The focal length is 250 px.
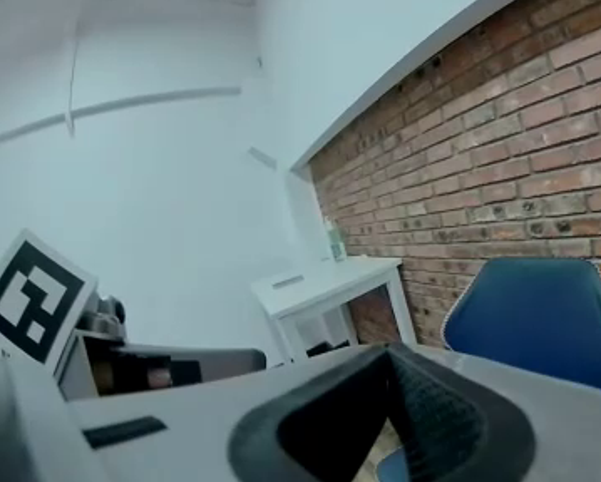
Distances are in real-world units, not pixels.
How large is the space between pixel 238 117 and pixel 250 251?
94.0cm

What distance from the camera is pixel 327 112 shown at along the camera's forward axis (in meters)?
1.065

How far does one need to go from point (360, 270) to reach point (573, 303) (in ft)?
2.808

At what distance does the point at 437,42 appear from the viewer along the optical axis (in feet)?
1.657

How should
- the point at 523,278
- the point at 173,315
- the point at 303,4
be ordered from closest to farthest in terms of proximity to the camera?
the point at 523,278, the point at 303,4, the point at 173,315

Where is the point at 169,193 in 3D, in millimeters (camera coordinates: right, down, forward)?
(-844, -288, 1631)

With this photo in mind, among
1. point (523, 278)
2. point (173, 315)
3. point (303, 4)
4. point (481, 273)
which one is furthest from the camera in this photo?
point (173, 315)

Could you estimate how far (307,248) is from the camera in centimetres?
179.3

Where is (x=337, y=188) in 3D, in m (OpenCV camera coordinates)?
(0.209, -0.312, 1.475)

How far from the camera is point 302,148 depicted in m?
1.431

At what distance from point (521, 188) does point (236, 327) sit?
1.750 metres

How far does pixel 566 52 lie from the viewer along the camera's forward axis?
25.8 cm

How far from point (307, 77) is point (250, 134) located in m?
0.719

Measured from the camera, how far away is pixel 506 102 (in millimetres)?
444

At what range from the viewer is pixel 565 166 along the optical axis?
0.352 m

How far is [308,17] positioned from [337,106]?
54.8 centimetres

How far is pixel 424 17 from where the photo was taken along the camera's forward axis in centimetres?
46.3

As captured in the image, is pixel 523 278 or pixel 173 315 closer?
pixel 523 278

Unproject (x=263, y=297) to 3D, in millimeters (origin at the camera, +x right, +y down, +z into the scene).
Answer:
(-172, 254, 1194)

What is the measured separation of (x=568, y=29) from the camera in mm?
230

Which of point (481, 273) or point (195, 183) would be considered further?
point (195, 183)

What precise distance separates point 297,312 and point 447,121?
83.3cm
